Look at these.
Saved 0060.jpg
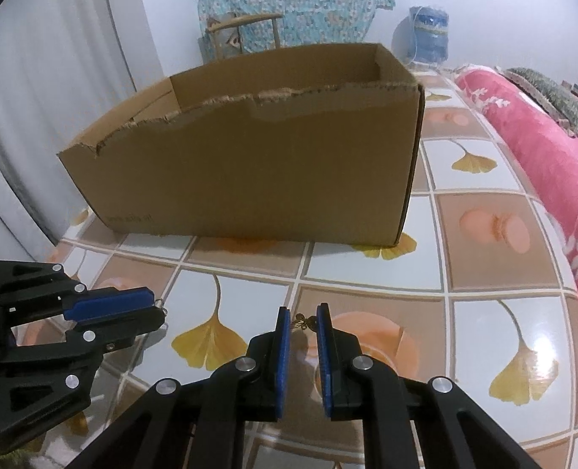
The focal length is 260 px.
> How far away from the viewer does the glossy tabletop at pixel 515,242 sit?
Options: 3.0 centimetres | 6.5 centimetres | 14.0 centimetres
14.0 centimetres
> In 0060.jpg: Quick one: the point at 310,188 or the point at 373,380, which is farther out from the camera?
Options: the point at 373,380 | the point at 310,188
the point at 310,188
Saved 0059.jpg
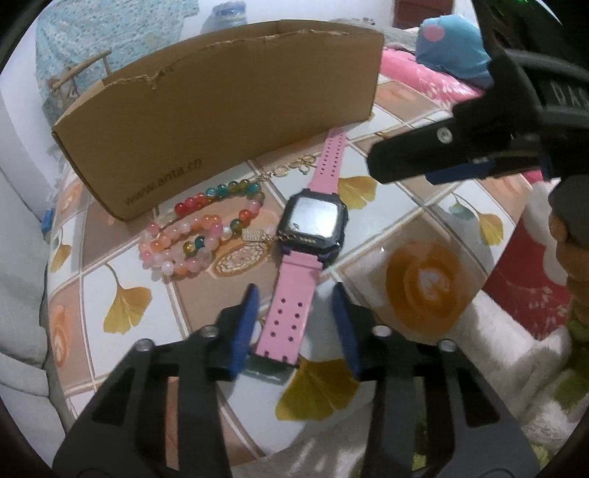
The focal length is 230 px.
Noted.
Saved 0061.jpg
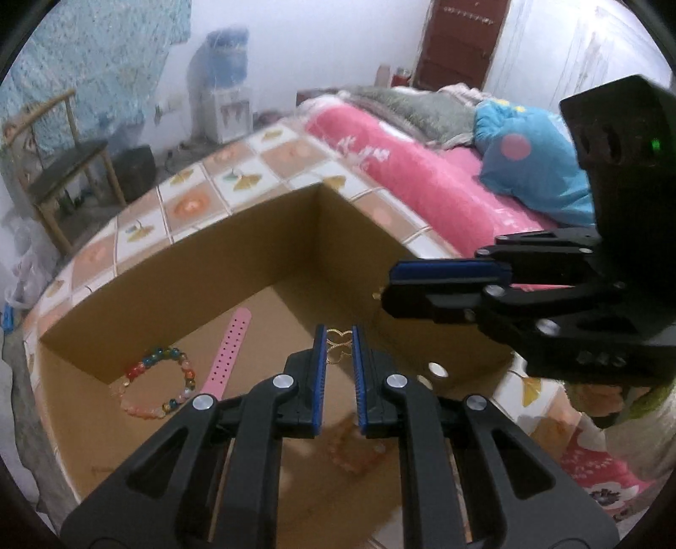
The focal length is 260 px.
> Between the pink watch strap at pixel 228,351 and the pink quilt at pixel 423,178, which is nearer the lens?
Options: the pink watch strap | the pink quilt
the pink watch strap
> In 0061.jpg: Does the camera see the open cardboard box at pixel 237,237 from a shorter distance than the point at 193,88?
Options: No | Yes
Yes
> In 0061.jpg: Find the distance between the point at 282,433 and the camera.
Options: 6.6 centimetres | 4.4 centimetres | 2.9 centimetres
6.6 centimetres
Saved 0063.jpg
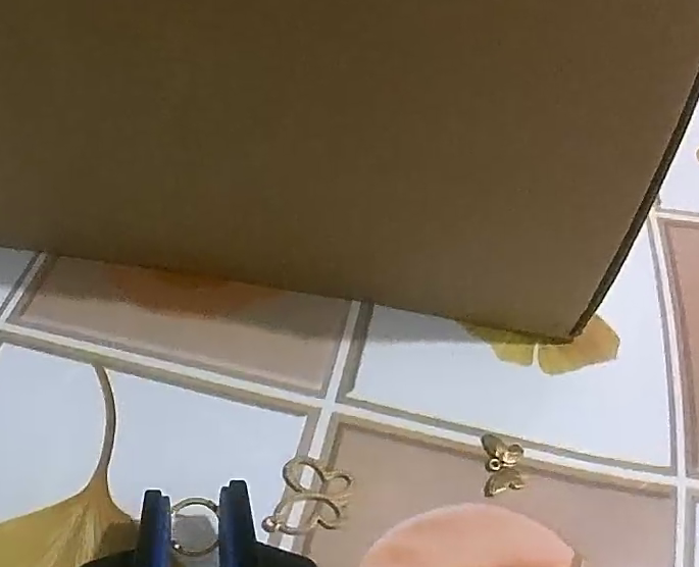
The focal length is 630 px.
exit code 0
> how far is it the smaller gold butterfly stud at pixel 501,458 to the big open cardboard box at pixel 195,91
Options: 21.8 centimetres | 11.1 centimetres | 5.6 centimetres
11.1 centimetres
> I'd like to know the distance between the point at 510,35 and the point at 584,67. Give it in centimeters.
1.6 centimetres
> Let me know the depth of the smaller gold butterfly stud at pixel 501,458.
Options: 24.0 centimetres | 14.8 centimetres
14.8 centimetres
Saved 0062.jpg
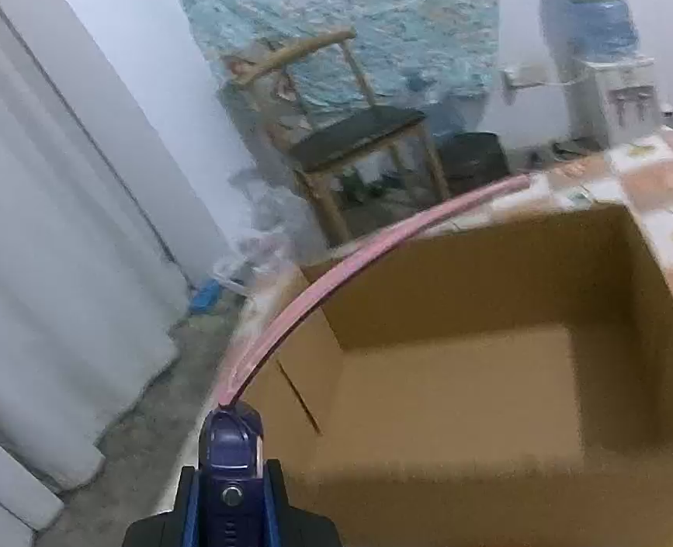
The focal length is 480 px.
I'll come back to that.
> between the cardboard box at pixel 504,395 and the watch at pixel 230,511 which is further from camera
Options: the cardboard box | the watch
the cardboard box
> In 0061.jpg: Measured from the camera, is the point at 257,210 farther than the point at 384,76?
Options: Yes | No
No
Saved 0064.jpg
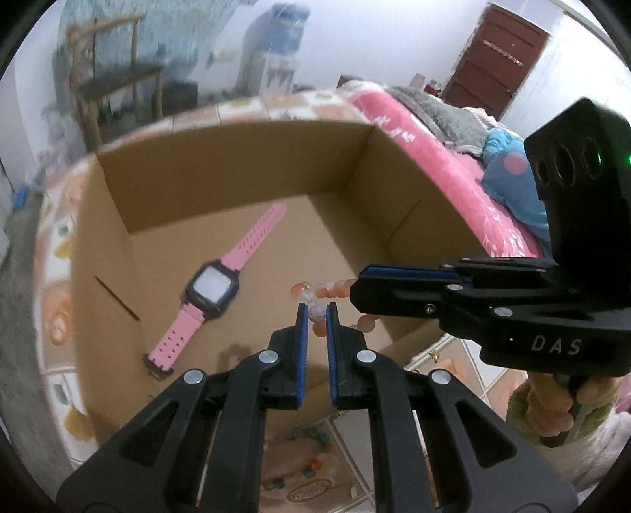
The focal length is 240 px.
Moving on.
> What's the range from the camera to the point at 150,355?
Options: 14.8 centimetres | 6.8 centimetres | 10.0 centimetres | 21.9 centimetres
14.8 centimetres
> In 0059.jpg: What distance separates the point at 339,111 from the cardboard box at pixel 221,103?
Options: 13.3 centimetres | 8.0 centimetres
13.3 centimetres
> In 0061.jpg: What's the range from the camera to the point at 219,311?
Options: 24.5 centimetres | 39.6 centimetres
24.5 centimetres
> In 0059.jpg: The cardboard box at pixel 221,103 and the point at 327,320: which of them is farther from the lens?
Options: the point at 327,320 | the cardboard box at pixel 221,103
the cardboard box at pixel 221,103
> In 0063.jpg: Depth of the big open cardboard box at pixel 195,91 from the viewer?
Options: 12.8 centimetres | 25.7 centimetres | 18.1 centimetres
12.8 centimetres
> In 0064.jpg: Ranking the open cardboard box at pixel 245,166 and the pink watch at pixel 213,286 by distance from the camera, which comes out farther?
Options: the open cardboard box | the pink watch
the open cardboard box
